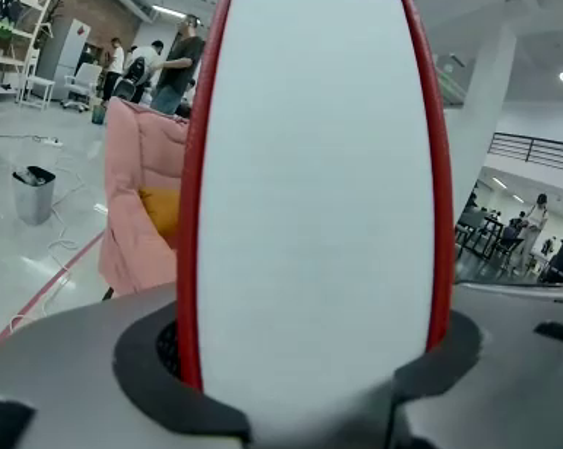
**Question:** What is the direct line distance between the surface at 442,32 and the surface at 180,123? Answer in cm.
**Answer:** about 293.6 cm

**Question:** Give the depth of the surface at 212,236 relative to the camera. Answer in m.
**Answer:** about 0.057 m

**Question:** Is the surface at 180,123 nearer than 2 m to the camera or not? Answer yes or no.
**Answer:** yes

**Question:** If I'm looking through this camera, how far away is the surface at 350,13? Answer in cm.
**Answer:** about 4.8 cm

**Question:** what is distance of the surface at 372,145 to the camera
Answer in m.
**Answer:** about 0.054 m

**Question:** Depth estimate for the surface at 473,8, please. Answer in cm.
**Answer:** about 97.6 cm

